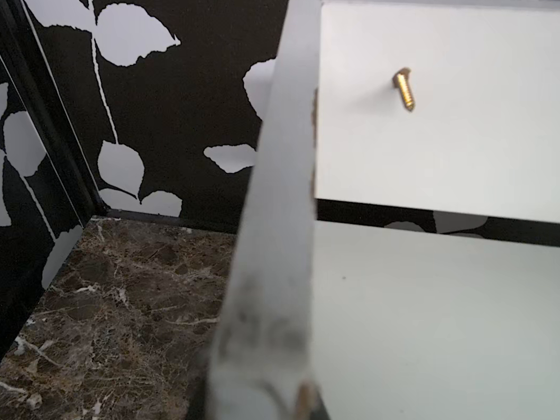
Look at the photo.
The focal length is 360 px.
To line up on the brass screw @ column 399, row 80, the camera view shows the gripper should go up.
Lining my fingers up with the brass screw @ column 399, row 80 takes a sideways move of 0.050 metres right.
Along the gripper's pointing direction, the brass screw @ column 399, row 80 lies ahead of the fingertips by 0.064 metres.
